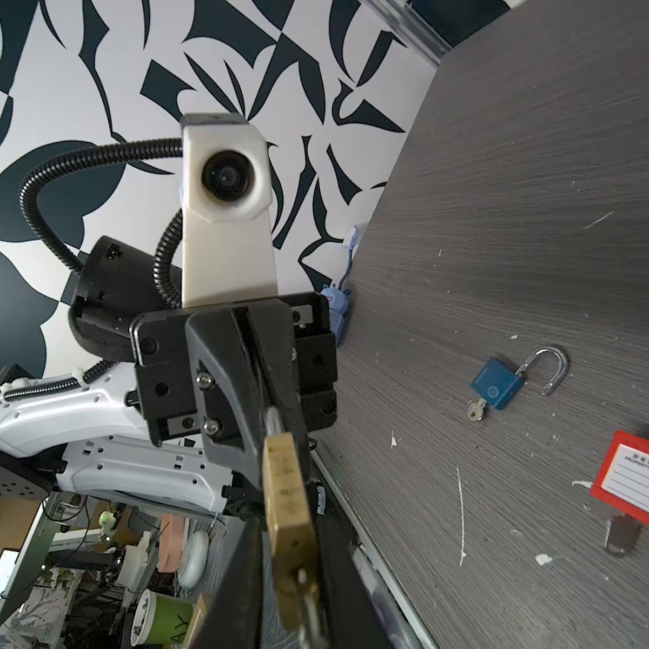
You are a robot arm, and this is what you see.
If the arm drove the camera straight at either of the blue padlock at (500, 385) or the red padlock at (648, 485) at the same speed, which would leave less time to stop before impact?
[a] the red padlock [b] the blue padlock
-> a
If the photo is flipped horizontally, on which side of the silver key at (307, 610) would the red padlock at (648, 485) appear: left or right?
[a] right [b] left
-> b
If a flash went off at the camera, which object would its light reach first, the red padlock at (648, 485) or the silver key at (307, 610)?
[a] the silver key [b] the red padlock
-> a
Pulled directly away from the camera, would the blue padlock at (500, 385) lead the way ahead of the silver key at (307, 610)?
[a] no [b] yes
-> b
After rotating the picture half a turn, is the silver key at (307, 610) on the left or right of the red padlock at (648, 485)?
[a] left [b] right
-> b
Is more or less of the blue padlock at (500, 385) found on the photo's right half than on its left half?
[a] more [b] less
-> a
